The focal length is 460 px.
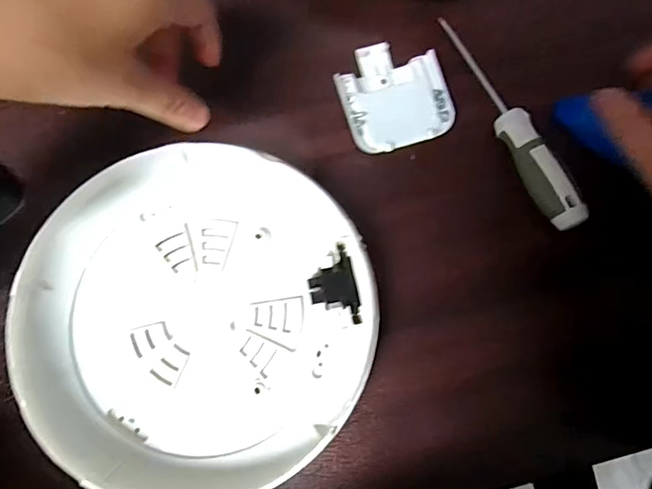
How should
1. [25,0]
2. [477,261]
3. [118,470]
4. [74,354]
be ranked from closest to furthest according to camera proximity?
[25,0]
[118,470]
[74,354]
[477,261]

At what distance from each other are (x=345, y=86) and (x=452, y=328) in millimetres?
183

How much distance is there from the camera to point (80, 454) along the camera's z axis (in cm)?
24.8

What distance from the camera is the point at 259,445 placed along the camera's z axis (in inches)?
10.58

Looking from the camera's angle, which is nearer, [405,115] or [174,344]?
[174,344]

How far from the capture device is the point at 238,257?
296mm

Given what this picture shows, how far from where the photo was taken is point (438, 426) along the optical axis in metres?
0.31

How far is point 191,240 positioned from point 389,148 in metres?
0.15

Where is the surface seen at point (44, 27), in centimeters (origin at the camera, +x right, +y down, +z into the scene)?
(-10.3, -7.9, 16.8)

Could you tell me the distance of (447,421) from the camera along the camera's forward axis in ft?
1.01

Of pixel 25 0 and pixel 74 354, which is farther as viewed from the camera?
pixel 74 354

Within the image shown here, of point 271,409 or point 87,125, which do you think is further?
point 87,125

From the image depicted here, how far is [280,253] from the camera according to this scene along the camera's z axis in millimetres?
295

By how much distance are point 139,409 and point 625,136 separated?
0.31 metres

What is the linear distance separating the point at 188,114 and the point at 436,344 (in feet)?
0.70

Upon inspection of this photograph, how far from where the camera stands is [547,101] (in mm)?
336

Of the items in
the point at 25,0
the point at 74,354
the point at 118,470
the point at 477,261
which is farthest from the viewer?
the point at 477,261

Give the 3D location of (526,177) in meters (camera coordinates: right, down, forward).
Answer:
(0.136, -0.045, 0.311)

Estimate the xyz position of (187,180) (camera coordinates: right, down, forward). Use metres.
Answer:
(-0.093, -0.043, 0.309)

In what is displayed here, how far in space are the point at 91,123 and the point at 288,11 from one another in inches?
6.80

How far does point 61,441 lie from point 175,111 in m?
0.19

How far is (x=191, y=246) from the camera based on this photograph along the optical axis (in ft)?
0.98

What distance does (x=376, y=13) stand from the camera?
1.180 ft
